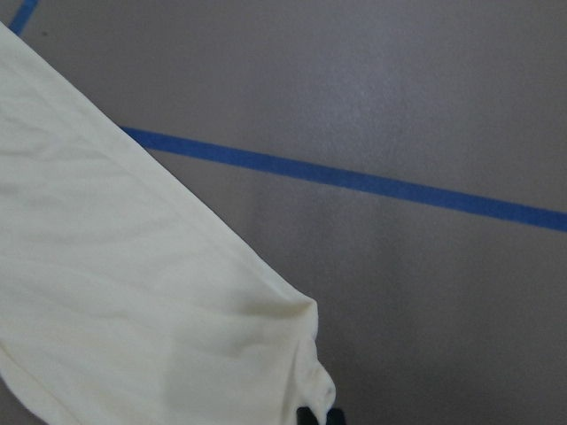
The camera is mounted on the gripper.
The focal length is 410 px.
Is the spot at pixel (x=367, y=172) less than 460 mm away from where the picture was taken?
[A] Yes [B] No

[A]

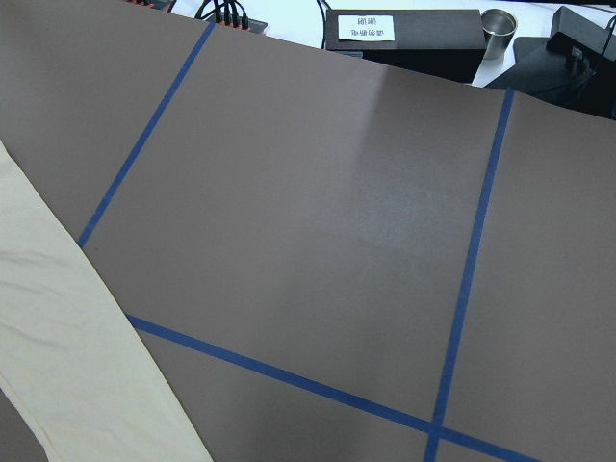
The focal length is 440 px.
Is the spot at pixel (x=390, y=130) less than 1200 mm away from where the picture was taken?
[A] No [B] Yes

[B]

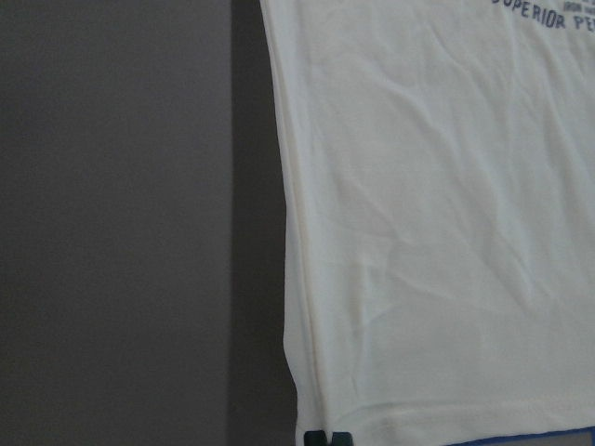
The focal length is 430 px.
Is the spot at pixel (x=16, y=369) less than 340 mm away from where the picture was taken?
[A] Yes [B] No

[A]

